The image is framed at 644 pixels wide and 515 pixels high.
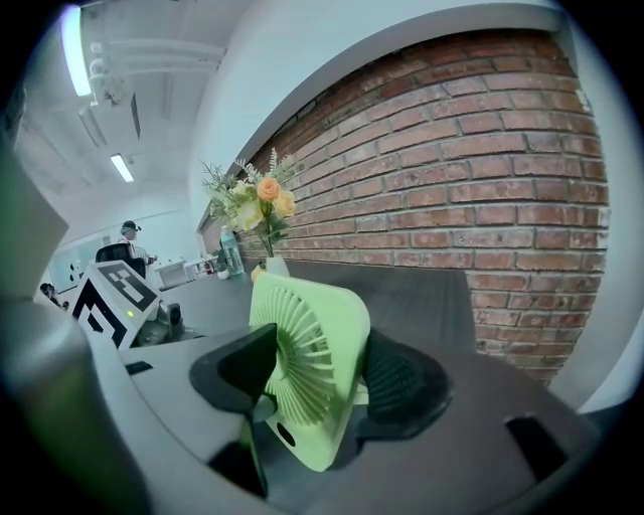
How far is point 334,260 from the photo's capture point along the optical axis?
2.102 ft

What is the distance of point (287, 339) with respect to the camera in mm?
97

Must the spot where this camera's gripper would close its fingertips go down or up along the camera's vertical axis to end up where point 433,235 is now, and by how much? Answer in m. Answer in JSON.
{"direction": "up", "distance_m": 0.102}

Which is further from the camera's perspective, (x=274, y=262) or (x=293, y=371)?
(x=274, y=262)

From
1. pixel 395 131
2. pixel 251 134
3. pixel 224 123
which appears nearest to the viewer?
pixel 395 131

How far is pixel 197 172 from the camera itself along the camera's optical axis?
1.75 m

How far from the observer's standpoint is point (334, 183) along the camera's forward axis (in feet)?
1.77

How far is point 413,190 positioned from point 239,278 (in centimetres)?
79.6

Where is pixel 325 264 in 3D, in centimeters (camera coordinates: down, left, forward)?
(4.8, -2.5, 65.6)

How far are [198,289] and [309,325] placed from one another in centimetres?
81.5

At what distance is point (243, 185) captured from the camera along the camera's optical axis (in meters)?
0.25

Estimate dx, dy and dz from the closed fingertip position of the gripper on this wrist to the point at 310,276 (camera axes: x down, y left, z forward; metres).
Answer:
(0.031, 0.027, 0.442)

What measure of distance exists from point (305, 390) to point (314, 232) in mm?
627

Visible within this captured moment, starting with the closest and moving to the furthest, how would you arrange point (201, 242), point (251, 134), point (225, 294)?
point (225, 294), point (251, 134), point (201, 242)

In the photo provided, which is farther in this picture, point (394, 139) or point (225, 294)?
point (225, 294)

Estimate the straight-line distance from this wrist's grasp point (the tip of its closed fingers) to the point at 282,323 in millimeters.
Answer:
21

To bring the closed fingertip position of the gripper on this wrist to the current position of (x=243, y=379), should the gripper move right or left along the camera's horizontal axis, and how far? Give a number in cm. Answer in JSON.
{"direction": "left", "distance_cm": 3.0}

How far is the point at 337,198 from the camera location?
1.809ft

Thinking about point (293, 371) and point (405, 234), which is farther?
point (405, 234)

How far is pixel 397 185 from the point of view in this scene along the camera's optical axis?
39.9 cm

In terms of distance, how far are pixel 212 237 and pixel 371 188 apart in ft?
9.43

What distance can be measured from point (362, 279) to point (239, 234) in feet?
4.25

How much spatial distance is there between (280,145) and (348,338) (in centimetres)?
87.4

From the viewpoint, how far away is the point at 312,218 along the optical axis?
0.67 m

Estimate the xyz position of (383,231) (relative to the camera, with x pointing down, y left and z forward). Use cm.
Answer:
(-6.9, -20.9, 47.1)

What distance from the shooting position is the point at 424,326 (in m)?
0.21

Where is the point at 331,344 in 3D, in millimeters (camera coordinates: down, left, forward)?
(50, -7, 76)
